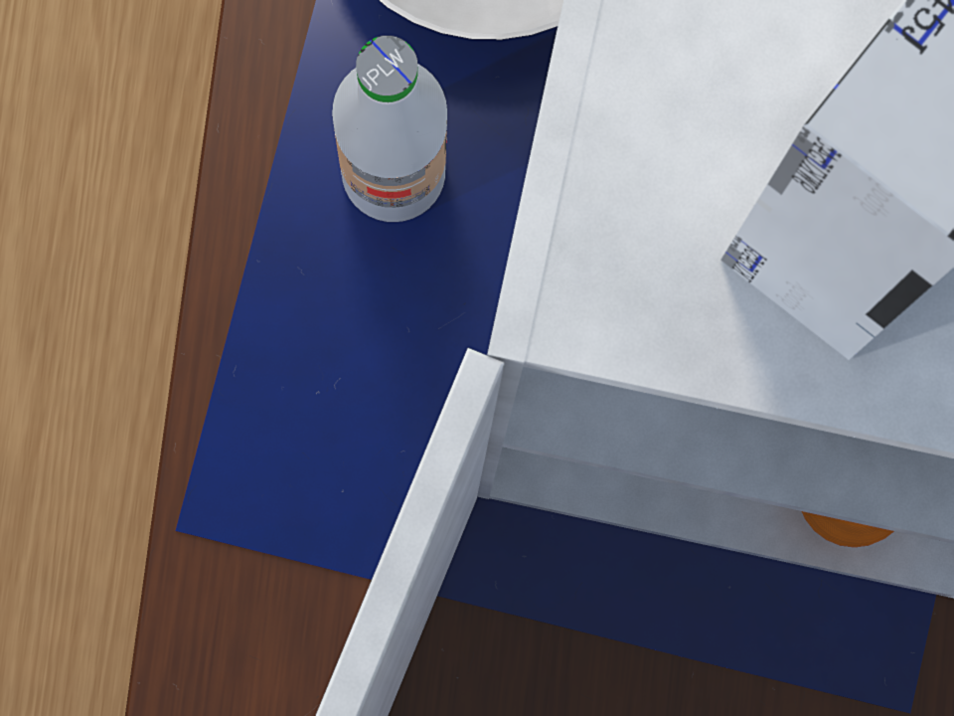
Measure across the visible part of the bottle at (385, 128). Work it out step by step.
True size: about 5.8 cm
Edge pixels: (334, 128), (446, 128)
Size in the image = 446 - 334 = 112 px
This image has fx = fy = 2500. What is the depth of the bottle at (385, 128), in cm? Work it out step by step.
Depth = focal length * true size / size in the image = 2500 * 5.8 / 112 = 129.5 cm
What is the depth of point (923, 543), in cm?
140.5
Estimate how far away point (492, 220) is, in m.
1.441
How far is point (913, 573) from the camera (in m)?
1.403
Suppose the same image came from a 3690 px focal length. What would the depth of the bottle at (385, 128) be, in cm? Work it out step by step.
Depth = focal length * true size / size in the image = 3690 * 5.8 / 112 = 191.1 cm
